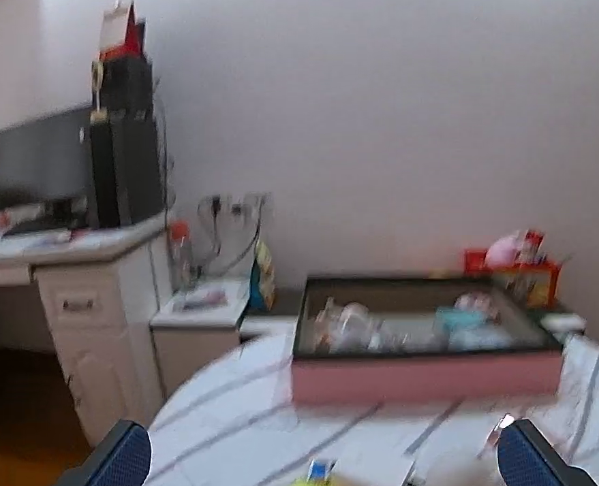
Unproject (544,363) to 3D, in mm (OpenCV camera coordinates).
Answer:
(245, 114, 356)

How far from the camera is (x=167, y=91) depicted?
1494 millimetres

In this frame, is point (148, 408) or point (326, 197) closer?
point (148, 408)

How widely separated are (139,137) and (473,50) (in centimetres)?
123.2

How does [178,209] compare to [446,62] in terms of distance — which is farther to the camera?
[178,209]

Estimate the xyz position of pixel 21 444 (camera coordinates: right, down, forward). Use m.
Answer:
(-1.088, 0.720, 1.216)

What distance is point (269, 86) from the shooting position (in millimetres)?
1464

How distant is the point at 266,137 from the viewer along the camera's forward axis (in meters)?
1.51

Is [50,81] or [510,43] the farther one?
[50,81]

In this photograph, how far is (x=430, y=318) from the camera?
0.56 meters

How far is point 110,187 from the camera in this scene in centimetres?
123.9

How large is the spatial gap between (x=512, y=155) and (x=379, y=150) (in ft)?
1.70

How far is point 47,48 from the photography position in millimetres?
1485

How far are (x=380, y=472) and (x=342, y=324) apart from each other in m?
0.21

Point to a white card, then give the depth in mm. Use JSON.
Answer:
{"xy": [375, 469], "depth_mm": 249}

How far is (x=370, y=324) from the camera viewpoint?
44.5 centimetres

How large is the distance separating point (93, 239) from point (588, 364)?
124.1 cm

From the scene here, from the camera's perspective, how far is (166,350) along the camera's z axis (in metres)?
1.30
